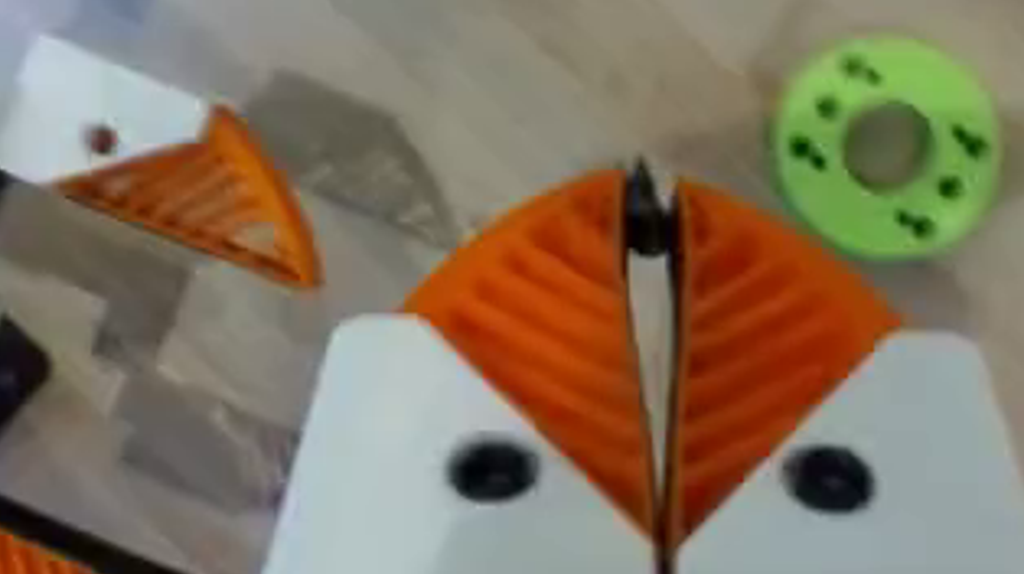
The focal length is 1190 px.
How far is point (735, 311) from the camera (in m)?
0.148
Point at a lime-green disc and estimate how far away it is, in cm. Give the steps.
Pixel: (885, 122)
Edge pixels: (783, 96), (991, 200)
Apparent size = √((991 − 783)² + (200 − 96)²) = 233 px
Actual size ≈ 9.2 cm
Depth = focal length × actual size / apparent size = 1190 × 9.2 / 233 = 47.0 cm
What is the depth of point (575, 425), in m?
0.126
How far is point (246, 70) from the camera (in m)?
0.508
